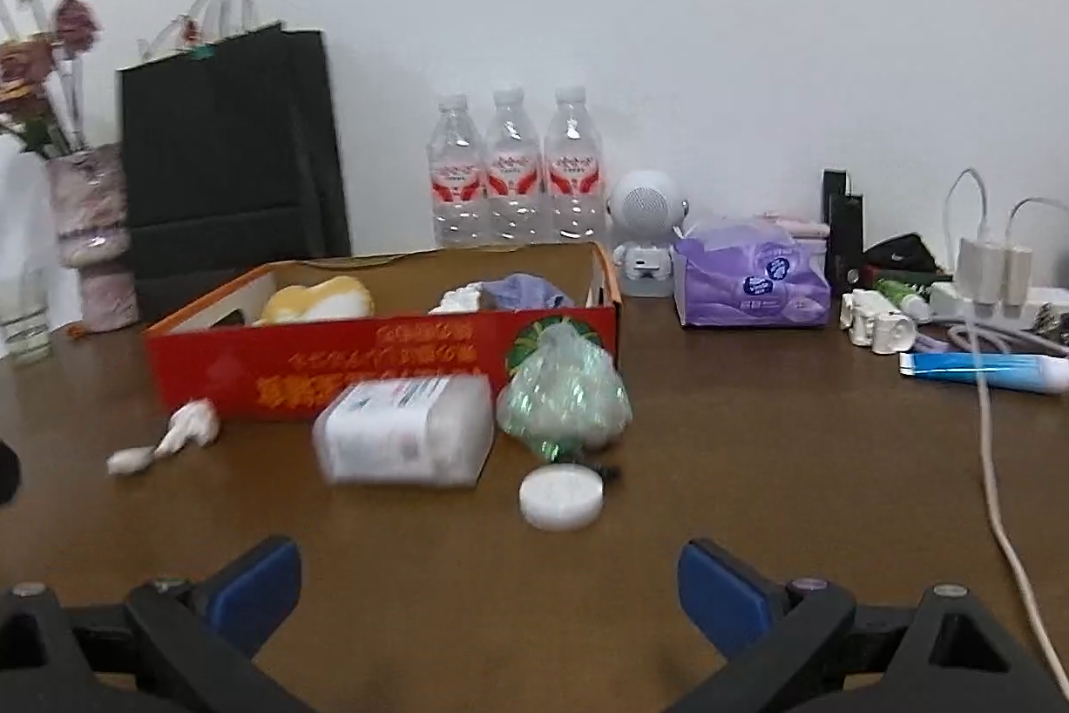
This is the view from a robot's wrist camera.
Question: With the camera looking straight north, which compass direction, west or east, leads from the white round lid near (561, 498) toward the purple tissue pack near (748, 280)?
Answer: East.

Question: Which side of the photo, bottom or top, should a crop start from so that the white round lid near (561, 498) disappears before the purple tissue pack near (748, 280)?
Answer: Bottom.

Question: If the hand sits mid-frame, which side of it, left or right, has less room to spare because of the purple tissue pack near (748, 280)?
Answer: Right.

